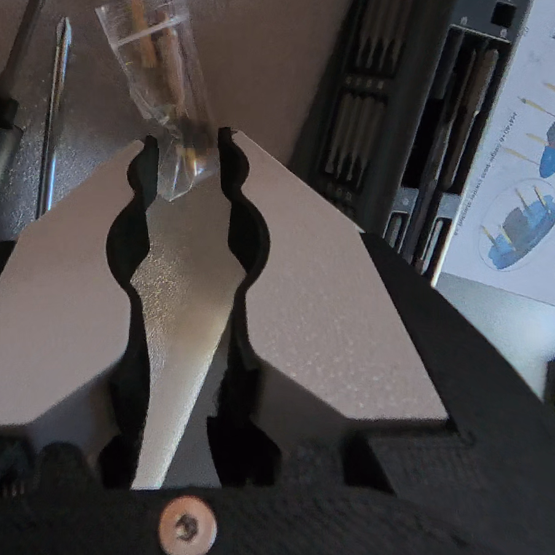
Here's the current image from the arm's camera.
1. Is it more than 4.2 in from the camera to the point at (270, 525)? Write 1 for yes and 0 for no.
0
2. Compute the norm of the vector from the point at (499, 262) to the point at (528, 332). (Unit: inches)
2.3
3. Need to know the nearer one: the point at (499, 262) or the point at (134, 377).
point at (134, 377)
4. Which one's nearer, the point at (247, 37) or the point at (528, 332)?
point at (247, 37)
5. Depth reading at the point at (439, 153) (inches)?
6.3
